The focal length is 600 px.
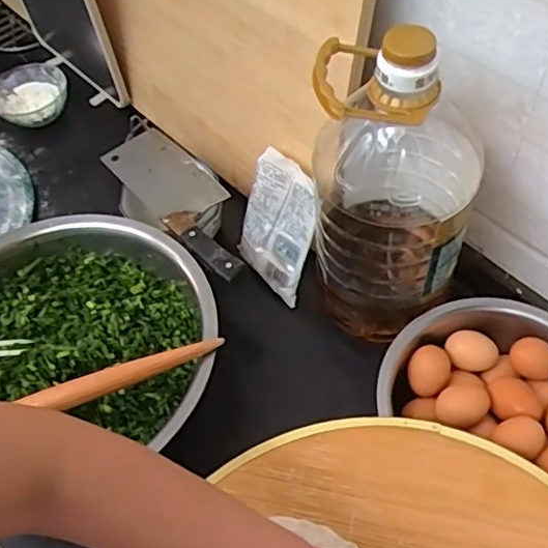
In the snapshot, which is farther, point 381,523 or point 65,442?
point 381,523

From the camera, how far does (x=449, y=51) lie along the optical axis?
0.576m

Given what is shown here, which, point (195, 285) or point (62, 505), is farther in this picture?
point (195, 285)

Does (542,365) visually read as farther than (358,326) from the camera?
No

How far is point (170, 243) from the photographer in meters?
0.697

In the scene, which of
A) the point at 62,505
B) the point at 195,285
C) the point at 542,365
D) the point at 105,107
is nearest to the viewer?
the point at 62,505

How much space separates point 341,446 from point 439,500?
9.6 centimetres

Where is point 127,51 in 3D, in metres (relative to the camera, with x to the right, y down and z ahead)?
(-0.213, -0.325, 0.899)

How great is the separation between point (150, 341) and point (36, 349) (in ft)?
0.398

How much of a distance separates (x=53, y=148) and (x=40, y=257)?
282 millimetres

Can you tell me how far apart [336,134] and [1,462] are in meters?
0.394

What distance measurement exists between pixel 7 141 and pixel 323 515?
74.6 cm

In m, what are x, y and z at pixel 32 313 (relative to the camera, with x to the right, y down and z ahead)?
(-0.276, 0.046, 0.694)

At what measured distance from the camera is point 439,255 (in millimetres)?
581

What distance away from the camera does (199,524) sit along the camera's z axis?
0.372 m

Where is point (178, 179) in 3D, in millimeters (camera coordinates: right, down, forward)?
(-119, -118, 764)

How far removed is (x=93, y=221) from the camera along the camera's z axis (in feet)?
2.419

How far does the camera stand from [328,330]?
77.1 cm

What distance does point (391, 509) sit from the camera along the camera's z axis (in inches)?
19.76

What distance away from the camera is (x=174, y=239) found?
695mm

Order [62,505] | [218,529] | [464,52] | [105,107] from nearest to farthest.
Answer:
[62,505] → [218,529] → [464,52] → [105,107]

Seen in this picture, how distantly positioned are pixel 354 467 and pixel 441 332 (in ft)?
0.645

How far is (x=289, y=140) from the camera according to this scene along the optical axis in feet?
2.469
